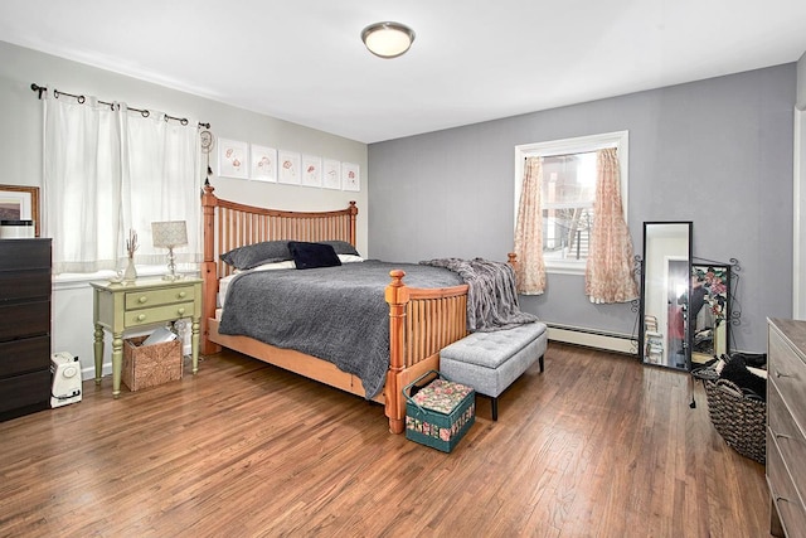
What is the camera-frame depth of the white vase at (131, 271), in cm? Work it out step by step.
Edges: (129, 256), (133, 283)
Physical size across the line of sight ≈ 20.9 cm
Apparent size = √((133 - 129)² + (283 - 256)²) = 27 px
Focal length ≈ 390 px
Distance from the camera = focal length × physical size / apparent size = 390 × 20.9 / 27 = 301.9 cm
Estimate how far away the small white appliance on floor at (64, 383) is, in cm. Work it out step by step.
Edges: (66, 351), (64, 406)
Physical size across the line of sight ≈ 36.5 cm
Apparent size = √((66 - 64)² + (406 - 351)²) = 55 px
Distance from the camera = focal length × physical size / apparent size = 390 × 36.5 / 55 = 258.8 cm
